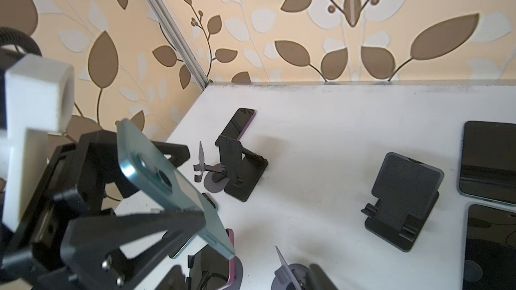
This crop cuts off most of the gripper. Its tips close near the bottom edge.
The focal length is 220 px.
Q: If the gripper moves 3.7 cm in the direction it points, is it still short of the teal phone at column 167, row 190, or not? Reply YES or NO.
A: YES
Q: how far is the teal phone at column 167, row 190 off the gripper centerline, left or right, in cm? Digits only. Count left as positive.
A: 5.1
